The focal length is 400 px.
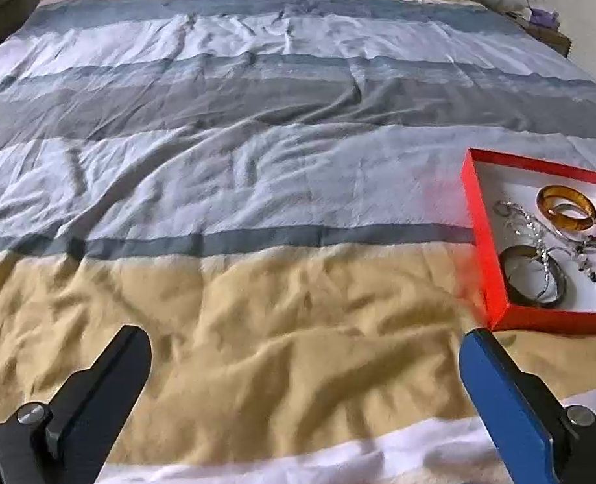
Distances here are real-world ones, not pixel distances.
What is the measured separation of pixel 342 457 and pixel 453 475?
0.067 meters

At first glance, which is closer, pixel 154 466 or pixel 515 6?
pixel 154 466

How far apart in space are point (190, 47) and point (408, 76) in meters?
0.406

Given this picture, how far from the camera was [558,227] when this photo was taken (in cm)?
36.8

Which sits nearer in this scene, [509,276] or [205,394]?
[205,394]

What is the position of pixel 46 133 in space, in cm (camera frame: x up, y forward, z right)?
(14.4, 45.7, -34.8)

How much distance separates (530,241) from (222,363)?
31.2 centimetres

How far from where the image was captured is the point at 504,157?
396 mm

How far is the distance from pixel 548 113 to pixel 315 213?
48.4 centimetres

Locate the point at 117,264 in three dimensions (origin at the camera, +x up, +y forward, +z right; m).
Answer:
(-0.021, 0.317, -0.154)

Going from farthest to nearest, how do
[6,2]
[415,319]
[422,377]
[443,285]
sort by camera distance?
[6,2] → [443,285] → [415,319] → [422,377]

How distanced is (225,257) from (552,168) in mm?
373

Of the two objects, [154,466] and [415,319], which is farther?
[415,319]

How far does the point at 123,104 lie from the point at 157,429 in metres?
0.462

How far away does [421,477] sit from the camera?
186 millimetres

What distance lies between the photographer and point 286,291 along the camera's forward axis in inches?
11.88

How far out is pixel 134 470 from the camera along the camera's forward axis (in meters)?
0.200

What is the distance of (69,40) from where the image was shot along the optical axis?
2.505 ft

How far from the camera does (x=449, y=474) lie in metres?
0.187

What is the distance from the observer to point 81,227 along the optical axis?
343 millimetres

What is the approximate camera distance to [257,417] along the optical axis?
0.742 ft

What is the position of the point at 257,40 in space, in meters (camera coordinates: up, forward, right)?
(0.396, 0.717, -0.081)

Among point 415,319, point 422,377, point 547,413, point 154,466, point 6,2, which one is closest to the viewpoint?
point 547,413
